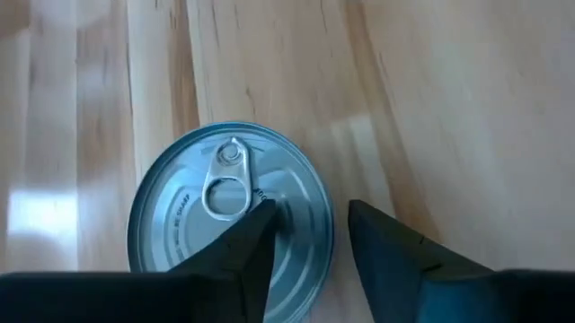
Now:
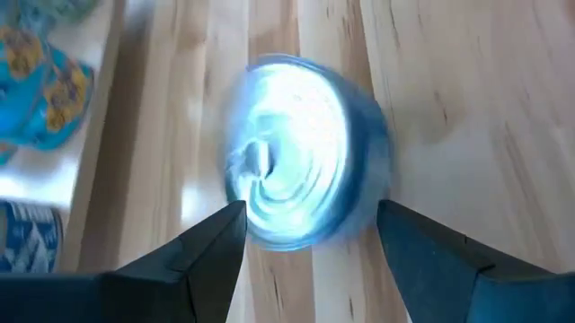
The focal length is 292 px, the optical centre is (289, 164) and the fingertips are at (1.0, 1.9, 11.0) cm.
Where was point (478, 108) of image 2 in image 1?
[279, 104]
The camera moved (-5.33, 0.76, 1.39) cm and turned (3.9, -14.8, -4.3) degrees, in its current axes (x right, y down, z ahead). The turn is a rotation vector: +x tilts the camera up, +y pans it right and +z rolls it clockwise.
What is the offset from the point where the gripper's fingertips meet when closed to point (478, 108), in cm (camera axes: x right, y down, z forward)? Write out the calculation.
Same point in image 1: (279, 104)
Lens distortion: small
Without the rotation = (279, 104) rotated by (-3.9, 14.8, 4.3) degrees = (359, 126)
Disparity in x = 359 - 478 = -119 px
Pixels from centre = 359 - 289 = 70 px
Depth = (focal length * move right - pixels from centre * move ahead) / disparity = (292 * (-5.33) - 70 * 1.39) / (-119) = (-1556.36 - 97.3) / (-119) = -1653.66 / (-119) = 13.9 cm
Right of the camera = (x - centre x) * depth / focal length = (478 - 289) * 13.9 / 292 = 9.0 cm
Down from the camera = (y - centre y) * depth / focal length = (108 - 164) * 13.9 / 292 = -2.7 cm
From the fingertips = (right, down, depth) - fingertips = (9.0, -2.7, 13.9) - (1.0, 1.9, 11.0) = (8.0, -4.6, 2.9) cm
Between the fingers? no
